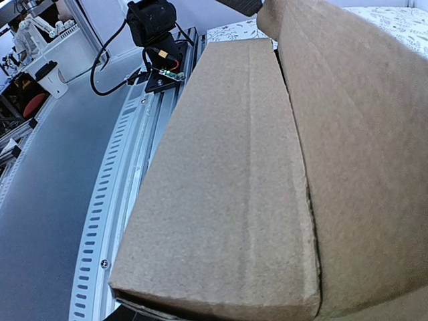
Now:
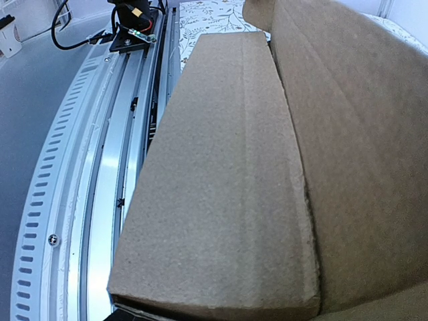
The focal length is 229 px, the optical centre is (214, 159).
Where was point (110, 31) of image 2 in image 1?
[145, 70]
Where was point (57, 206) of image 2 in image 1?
[108, 237]
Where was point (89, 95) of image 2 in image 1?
[130, 138]
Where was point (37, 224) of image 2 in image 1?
[92, 251]
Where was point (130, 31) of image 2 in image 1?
[160, 71]
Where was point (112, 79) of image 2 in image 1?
[149, 121]
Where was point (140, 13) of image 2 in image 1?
[166, 54]
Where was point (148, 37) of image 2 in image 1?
[177, 76]
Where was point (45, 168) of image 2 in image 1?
[97, 205]
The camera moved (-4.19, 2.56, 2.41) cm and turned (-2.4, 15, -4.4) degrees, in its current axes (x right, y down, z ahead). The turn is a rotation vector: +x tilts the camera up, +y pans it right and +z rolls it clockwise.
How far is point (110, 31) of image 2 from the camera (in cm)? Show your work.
In image 1: (145, 70)
Lens distortion: too large to triangulate
Estimated depth ≈ 39.2 cm
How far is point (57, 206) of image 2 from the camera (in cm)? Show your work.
In image 1: (108, 237)
Lens distortion: too large to triangulate
Estimated depth ≈ 17.3 cm
